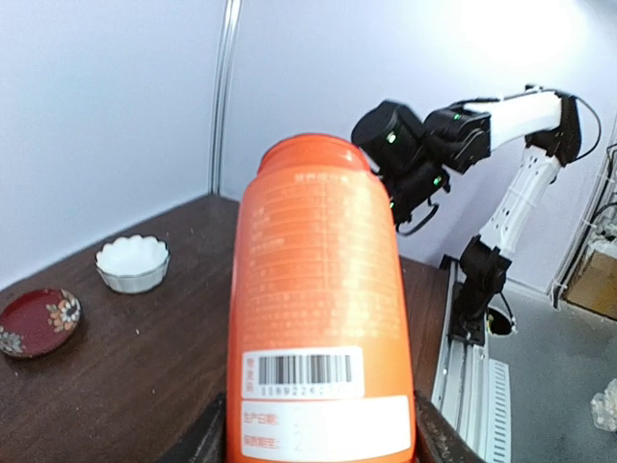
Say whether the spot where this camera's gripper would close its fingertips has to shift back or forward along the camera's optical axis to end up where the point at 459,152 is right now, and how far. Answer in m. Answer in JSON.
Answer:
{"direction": "forward", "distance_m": 0.235}

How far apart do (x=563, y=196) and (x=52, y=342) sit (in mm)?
1009

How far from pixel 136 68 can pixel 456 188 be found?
2.587ft

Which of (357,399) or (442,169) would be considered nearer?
(357,399)

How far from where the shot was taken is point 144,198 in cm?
73.1

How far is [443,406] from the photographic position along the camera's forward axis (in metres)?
0.383

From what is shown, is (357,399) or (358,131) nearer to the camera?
(357,399)

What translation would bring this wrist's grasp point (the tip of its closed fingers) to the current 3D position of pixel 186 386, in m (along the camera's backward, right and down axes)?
(-0.266, -0.165, 0.129)

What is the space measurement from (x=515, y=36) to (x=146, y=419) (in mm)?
937

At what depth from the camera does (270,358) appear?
6.7 cm

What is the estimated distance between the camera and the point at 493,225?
0.501 meters

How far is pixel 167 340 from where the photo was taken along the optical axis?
41.8 cm

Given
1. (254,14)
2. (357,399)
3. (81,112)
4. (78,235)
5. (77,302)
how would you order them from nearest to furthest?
(357,399)
(77,302)
(81,112)
(78,235)
(254,14)

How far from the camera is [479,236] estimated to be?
52.1 cm

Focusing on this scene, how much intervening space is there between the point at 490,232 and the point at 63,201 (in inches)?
32.03

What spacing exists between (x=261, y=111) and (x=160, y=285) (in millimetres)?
555

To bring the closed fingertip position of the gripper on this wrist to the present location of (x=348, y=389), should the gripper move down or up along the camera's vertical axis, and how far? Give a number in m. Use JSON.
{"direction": "up", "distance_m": 0.022}

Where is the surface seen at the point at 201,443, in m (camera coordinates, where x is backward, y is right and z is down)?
(-0.065, -0.028, 0.048)

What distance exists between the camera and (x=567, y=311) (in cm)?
62.5

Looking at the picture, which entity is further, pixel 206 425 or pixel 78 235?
pixel 78 235

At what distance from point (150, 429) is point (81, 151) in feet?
1.790

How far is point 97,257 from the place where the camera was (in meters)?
0.481

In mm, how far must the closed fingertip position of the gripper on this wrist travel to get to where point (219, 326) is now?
409

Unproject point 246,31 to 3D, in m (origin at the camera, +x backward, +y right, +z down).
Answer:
(-0.766, -0.198, -0.588)

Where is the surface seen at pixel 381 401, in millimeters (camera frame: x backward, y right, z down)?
(-64, 14, 35)

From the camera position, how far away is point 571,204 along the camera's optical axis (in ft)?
1.947

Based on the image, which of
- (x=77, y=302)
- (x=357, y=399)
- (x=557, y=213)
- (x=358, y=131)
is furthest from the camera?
(x=557, y=213)
